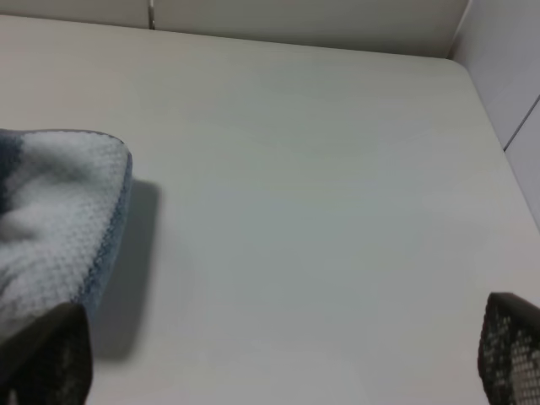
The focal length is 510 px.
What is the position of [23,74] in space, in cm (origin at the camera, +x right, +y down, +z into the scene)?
(-26.8, -13.8, 56.0)

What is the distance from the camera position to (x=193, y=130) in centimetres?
54.1

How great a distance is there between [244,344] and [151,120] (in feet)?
0.874

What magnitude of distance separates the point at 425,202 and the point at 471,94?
209mm

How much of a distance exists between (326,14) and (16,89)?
14.89 inches

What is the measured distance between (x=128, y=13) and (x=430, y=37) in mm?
397

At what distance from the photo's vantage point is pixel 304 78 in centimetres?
62.4

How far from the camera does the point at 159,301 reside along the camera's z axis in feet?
1.345

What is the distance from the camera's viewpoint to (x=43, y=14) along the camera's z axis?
63.4 centimetres

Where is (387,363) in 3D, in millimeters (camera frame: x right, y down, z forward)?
(90, 124, 401)

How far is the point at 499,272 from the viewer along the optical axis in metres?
0.474

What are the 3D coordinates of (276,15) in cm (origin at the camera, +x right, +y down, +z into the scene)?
(0.5, -23.9, 65.9)

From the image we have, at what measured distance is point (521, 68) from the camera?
1.849 ft

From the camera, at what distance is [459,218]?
0.511m

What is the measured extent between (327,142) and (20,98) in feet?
1.061

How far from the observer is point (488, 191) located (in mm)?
540

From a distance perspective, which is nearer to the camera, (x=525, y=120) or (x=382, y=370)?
(x=382, y=370)

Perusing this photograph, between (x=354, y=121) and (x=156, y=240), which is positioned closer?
(x=156, y=240)

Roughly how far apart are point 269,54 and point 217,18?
8.2 cm

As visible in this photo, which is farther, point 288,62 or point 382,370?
point 288,62

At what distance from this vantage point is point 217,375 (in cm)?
37.8
